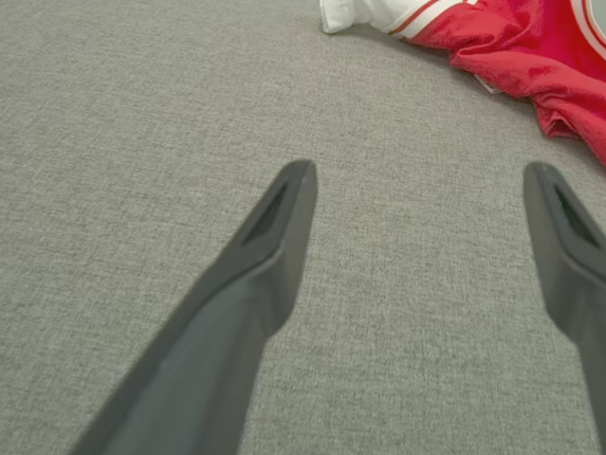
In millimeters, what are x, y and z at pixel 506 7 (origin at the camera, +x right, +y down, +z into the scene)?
(148, -161, 343)

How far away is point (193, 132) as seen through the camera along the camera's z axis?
0.27 m

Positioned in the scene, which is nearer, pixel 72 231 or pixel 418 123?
pixel 72 231

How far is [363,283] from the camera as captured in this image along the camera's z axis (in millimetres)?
212

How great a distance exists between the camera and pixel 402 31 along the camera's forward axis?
1.126 ft

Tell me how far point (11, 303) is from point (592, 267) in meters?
0.19

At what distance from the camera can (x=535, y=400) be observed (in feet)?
0.60

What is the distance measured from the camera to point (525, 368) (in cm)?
19.2

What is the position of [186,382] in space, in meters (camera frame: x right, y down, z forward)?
(-0.014, 0.019, 0.071)

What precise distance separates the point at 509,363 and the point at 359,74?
0.20 meters

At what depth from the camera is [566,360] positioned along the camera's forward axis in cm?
19.3

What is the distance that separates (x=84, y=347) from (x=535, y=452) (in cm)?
15.5

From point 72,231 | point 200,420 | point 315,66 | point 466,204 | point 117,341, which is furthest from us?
point 315,66

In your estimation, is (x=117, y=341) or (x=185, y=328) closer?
(x=185, y=328)

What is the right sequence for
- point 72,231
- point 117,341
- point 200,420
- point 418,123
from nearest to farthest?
1. point 200,420
2. point 117,341
3. point 72,231
4. point 418,123

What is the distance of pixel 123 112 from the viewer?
0.27m

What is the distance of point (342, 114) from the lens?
0.935 ft

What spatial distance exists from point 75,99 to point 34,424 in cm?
16.1

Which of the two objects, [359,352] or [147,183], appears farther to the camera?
[147,183]

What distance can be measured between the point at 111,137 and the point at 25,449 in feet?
0.45

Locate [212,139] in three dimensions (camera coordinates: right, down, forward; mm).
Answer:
(-44, -44, 262)

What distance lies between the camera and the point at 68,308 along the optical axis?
7.88 inches

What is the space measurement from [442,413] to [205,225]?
0.12 meters
